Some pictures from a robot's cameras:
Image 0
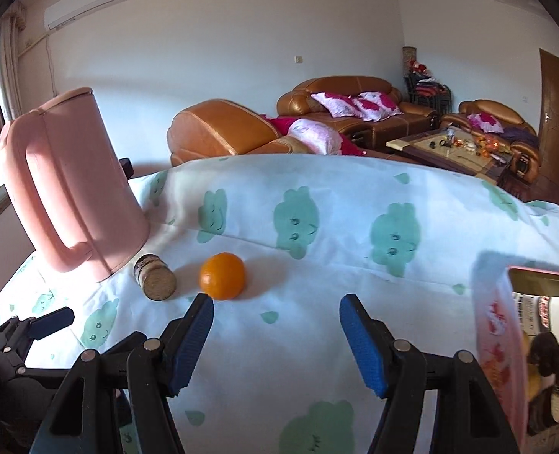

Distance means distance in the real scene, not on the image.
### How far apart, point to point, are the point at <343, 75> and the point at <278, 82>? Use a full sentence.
Measured in 3D, the distance from the point at <343, 75> to the point at <278, 82> is 1.01 metres.

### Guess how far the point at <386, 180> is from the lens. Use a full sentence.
From where the picture was taken, the point at <386, 180> is about 0.19 metres away.

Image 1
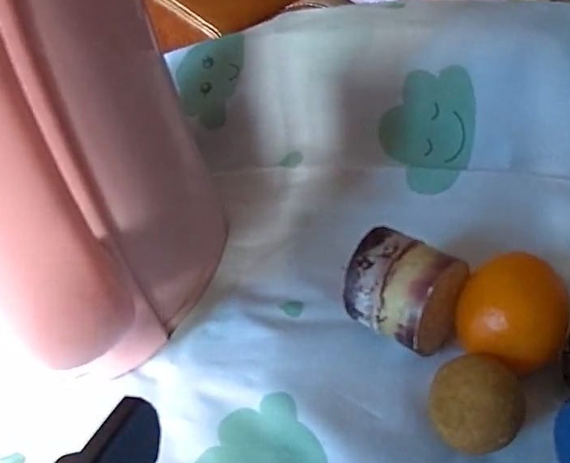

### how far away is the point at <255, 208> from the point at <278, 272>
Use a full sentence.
A straight line from the point at <278, 272> to the point at <255, 208> would be 0.04 metres long.

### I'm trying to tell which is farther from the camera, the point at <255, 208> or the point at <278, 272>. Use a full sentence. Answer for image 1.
Seen from the camera, of the point at <255, 208> and the point at <278, 272> the further one is the point at <255, 208>.

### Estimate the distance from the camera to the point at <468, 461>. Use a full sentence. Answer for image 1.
Relative to the camera, the point at <468, 461> sits at a depth of 0.12 metres.

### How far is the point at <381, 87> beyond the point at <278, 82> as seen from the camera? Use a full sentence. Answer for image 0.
Relative to the camera, the point at <381, 87> is deeper than the point at <278, 82> by 0.39 metres.

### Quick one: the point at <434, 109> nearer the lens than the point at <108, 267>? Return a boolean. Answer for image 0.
False

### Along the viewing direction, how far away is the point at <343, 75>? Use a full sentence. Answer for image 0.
The range from the camera to the point at <343, 75> is 2.55 metres.

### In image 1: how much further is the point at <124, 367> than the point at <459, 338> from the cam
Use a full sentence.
The point at <124, 367> is farther from the camera than the point at <459, 338> by 0.03 metres.

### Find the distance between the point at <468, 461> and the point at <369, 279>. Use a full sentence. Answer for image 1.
The actual distance between the point at <468, 461> and the point at <369, 279> is close to 0.06 metres.

